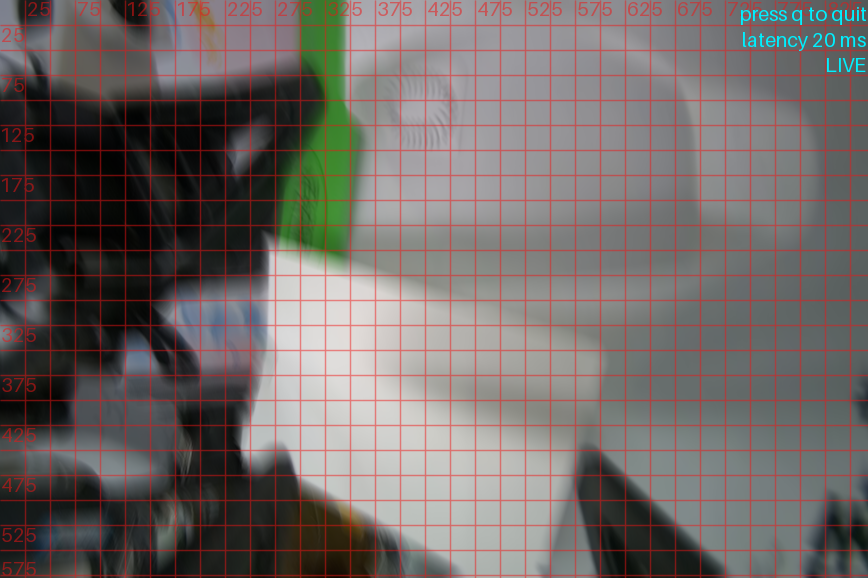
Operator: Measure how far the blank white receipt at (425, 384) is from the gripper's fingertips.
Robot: The blank white receipt at (425, 384) is 2.8 cm away.
